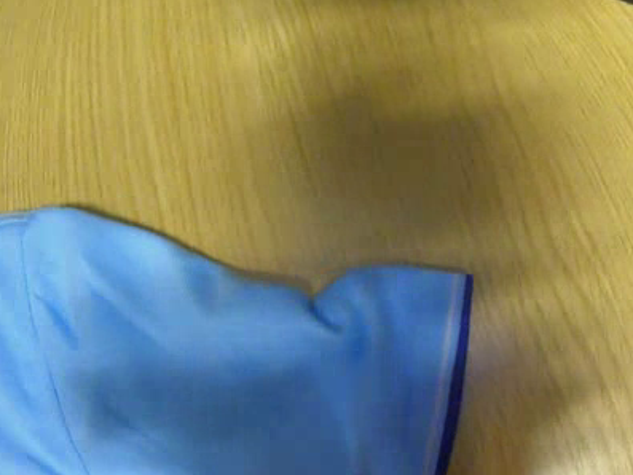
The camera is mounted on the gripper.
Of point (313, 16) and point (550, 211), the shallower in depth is point (550, 211).
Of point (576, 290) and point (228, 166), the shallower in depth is point (576, 290).
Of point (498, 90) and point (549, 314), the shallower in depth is point (549, 314).
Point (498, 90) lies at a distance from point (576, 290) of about 2.8 inches.
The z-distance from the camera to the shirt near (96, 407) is 5.5 inches.
